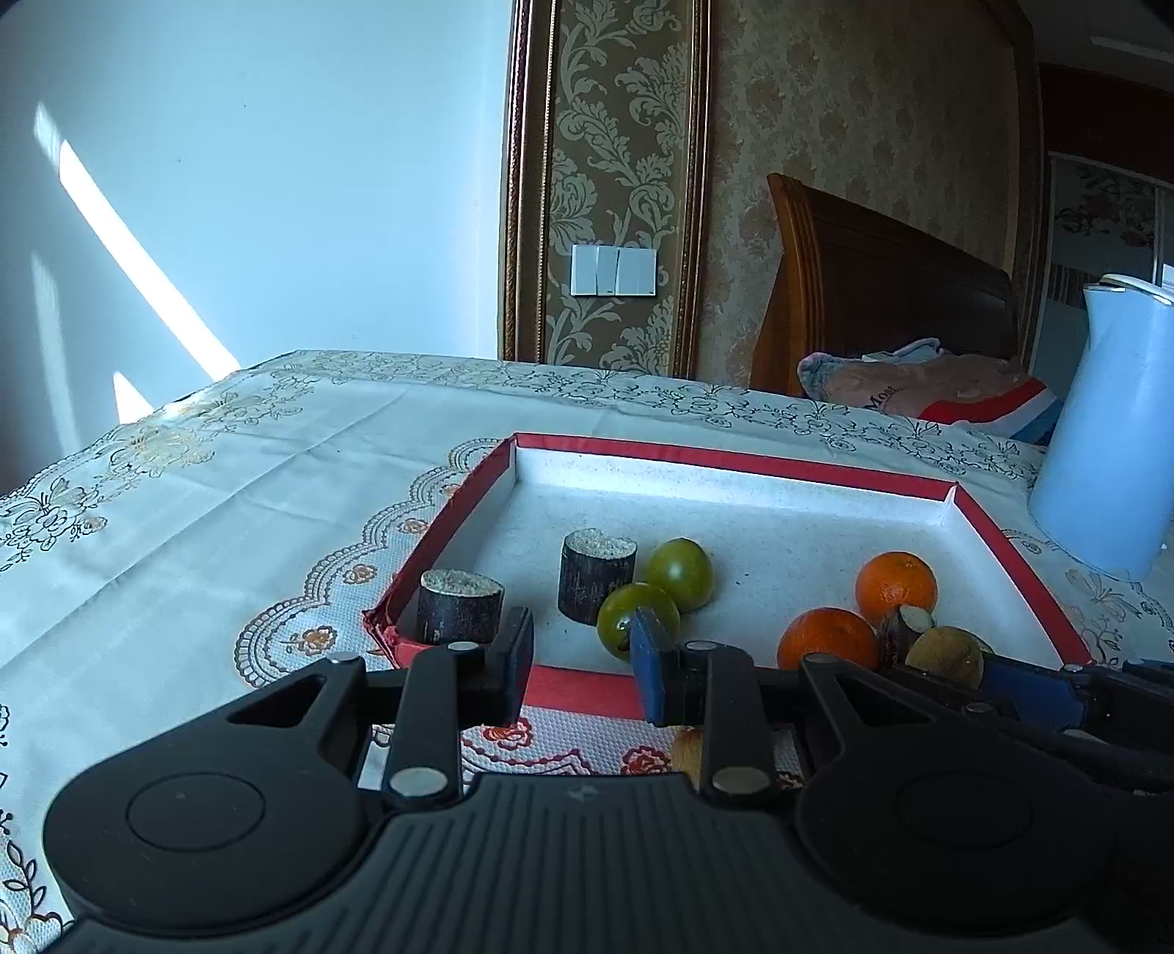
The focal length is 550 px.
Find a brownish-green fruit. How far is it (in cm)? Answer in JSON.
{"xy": [679, 568], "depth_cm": 24.3}
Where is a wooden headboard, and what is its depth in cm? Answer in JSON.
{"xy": [862, 282], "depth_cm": 116.7}
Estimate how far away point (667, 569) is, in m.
0.244
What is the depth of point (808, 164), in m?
1.081
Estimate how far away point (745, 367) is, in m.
1.227
